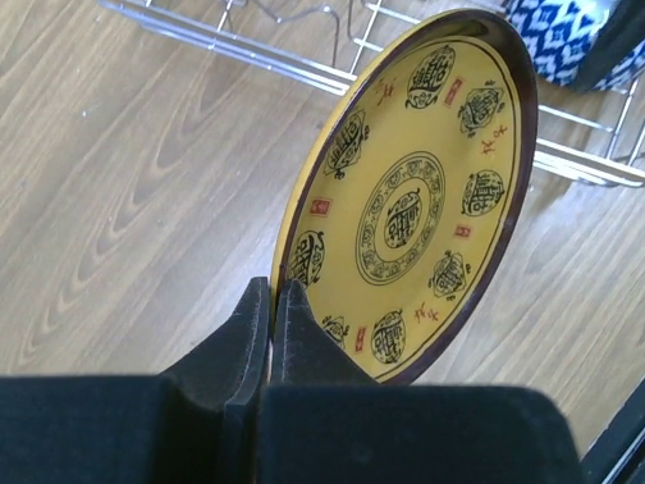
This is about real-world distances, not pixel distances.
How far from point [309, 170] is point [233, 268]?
27.4 cm
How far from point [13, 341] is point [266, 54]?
31.1 cm
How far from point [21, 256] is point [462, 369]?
36.6 cm
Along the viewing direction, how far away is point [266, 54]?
31.2 cm
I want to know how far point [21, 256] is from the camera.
40.4 cm
